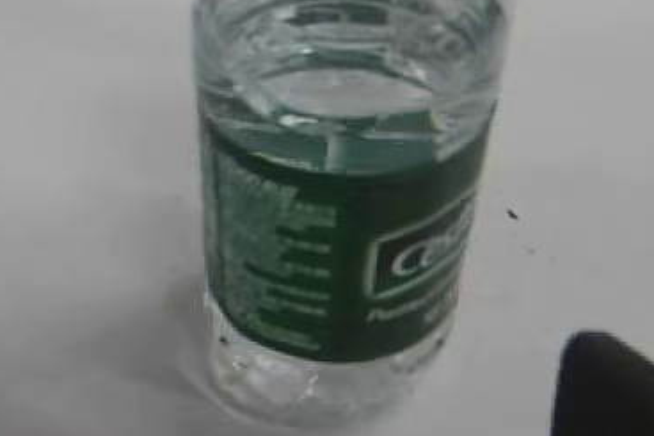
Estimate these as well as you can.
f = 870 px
Input: What three-part shift, in the hand's frame, reaches the bottle at (349, 98)? Tell me briefly.
Output: It's 1.7 cm right, 2.8 cm up and 4.6 cm forward.
